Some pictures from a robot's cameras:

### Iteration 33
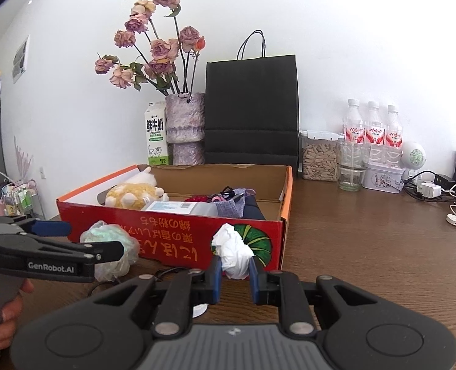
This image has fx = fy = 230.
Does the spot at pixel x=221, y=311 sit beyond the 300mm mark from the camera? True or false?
false
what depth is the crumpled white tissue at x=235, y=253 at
124mm
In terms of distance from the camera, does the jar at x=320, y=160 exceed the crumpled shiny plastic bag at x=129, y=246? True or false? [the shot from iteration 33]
true

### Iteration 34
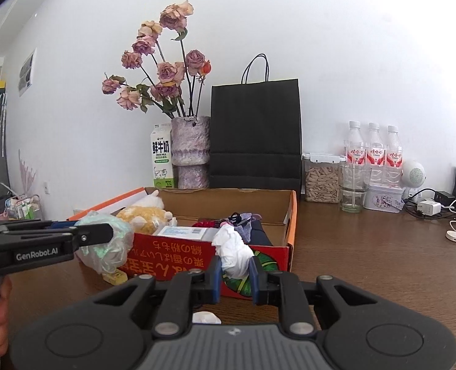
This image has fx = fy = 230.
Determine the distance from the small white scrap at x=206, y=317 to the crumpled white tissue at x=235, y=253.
93mm
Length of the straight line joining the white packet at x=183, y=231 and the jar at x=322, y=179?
427mm
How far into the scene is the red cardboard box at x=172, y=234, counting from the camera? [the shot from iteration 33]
221mm
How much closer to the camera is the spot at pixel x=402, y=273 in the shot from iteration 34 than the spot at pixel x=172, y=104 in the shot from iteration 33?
394mm
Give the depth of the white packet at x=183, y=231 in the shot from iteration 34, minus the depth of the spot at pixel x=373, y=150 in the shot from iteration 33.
-278mm
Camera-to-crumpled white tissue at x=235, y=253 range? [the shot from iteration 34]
124mm
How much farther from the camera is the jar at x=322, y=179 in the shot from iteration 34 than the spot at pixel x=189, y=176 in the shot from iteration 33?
100mm
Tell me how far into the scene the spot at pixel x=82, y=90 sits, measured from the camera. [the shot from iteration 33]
884mm
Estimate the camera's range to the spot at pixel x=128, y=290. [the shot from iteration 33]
74mm
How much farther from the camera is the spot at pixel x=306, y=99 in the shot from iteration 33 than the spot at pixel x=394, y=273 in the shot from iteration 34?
370mm
